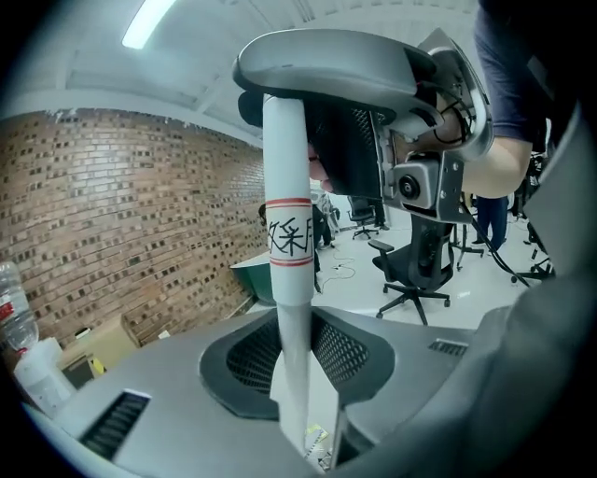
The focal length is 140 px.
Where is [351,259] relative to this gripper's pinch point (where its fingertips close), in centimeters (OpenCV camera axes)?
(100.6, 39.7, 222.3)

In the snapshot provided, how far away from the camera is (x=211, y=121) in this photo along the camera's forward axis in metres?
1.520

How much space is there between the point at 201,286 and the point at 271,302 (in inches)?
31.02

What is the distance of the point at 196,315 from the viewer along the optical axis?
1070 mm

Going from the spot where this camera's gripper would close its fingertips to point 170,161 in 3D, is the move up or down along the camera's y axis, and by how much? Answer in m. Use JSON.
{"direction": "up", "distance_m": 0.774}

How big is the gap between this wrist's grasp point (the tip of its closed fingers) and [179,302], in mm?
1433

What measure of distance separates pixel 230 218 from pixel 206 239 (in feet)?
1.473

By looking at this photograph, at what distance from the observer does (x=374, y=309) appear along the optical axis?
1.116 m

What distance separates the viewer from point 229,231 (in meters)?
1.660

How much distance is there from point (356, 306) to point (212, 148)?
2.513 m

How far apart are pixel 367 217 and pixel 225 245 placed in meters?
3.029

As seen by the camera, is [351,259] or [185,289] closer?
[185,289]

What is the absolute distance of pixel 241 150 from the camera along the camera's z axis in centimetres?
205.2

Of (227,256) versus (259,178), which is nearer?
(227,256)

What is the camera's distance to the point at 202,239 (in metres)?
1.317

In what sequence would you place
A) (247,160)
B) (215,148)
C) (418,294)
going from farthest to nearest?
(247,160), (215,148), (418,294)

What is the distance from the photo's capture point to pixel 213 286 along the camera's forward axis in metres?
1.315

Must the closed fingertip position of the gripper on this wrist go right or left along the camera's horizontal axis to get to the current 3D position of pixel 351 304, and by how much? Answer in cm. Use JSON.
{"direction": "right", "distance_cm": 58.5}

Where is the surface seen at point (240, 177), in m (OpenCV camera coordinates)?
(-0.791, -0.832, 1.963)

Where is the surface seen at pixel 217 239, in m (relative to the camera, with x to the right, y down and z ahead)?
(-0.850, 0.070, 1.484)

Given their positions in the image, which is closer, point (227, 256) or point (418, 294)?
point (418, 294)

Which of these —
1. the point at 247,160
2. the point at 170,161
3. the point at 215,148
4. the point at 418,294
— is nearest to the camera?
the point at 418,294

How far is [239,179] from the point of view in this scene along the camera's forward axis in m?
1.937

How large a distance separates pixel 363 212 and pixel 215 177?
322.4 centimetres

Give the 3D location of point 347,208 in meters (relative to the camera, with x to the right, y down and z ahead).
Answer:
(1.645, -0.747, 4.071)

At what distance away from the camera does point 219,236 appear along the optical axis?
4.967 ft

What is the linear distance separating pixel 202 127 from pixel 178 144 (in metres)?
0.514
